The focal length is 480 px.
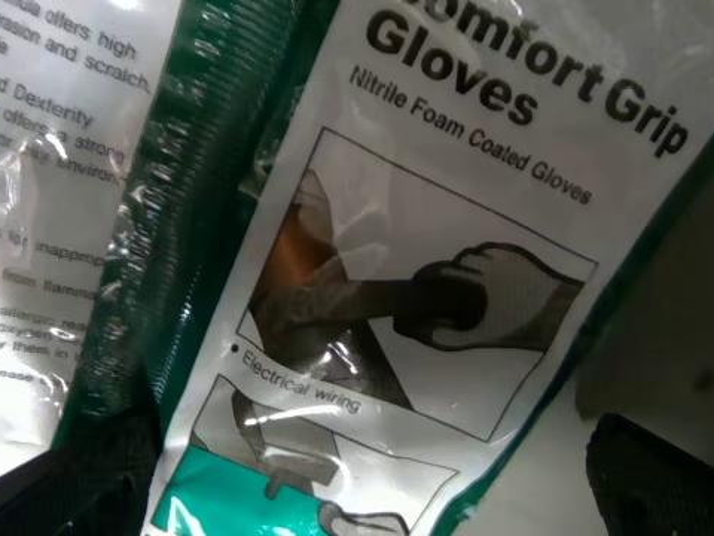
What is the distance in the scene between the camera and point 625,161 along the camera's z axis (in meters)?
0.081

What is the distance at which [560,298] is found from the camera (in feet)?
0.287

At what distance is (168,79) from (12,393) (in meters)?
0.070

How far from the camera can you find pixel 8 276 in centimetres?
8.7

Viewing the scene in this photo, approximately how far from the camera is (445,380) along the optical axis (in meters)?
0.091

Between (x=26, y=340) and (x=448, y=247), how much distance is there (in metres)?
0.081

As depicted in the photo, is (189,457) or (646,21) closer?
(646,21)

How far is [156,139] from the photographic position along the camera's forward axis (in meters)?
0.081

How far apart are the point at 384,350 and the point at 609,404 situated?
49 mm

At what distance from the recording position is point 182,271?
86 mm

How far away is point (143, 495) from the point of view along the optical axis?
9.7 centimetres

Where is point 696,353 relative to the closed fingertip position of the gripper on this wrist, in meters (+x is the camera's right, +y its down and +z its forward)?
(0.068, -0.017, 0.000)

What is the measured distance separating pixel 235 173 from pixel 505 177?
4.5 centimetres

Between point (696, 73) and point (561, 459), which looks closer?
point (696, 73)

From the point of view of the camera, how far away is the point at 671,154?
0.081 metres

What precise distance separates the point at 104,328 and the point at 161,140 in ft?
0.122

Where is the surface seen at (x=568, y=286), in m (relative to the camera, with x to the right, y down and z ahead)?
(0.038, 0.003, 0.087)

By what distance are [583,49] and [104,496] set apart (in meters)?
0.109

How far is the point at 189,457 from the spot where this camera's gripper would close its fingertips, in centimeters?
3.4

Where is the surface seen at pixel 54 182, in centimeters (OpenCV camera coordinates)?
(-5.2, -1.5, 8.3)

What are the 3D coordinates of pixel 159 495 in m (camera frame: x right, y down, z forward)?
(-0.040, 0.046, 0.098)

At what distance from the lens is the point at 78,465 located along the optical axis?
78mm

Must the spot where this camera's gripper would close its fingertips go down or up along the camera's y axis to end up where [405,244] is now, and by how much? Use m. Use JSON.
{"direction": "up", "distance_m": 0.038}

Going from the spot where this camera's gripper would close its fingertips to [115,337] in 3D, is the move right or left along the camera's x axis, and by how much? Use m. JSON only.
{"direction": "left", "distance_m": 0.046}
